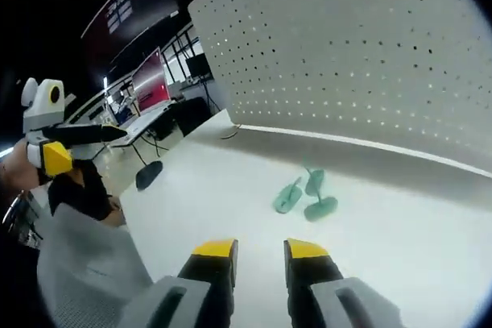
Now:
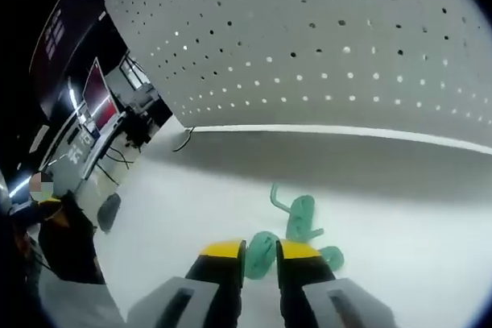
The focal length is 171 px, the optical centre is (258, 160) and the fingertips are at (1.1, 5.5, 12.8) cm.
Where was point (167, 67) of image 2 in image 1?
[233, 65]
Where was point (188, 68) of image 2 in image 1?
[250, 72]
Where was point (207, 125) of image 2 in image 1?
[252, 124]
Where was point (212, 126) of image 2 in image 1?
[256, 126]
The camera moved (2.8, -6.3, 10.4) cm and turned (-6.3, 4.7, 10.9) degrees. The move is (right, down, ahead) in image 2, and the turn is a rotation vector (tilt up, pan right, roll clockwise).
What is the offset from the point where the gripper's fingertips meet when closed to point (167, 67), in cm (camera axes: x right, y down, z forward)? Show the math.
In image 1: (233, 65)
Lens distortion: too large to triangulate
Estimated depth: about 20.5 cm
Right of the camera: about -13.8 cm
Down from the camera: about -14.2 cm
From the fingertips = (right, down, depth) - fingertips = (-13.8, -14.2, 20.5) - (1.1, 5.5, 12.8) = (-14.9, -19.7, 7.7) cm
Would the fingertips close on that exact spot? no
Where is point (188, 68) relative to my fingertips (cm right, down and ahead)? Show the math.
In image 1: (250, 72)
Lens distortion: too large to triangulate
Estimated depth: about 19.7 cm
Right of the camera: about -9.6 cm
Down from the camera: about -12.6 cm
From the fingertips = (right, down, depth) - fingertips = (-9.6, -12.6, 19.7) - (1.1, 5.5, 12.8) = (-10.7, -18.1, 6.9) cm
Would the fingertips close on that exact spot? no
